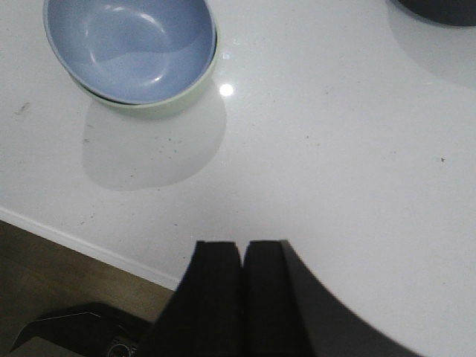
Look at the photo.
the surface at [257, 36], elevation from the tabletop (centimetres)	0.0
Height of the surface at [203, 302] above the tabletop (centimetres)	22.4
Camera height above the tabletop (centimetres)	31.5
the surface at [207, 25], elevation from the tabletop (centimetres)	5.2
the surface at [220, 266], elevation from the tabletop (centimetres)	21.3
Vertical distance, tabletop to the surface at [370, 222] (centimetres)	0.0
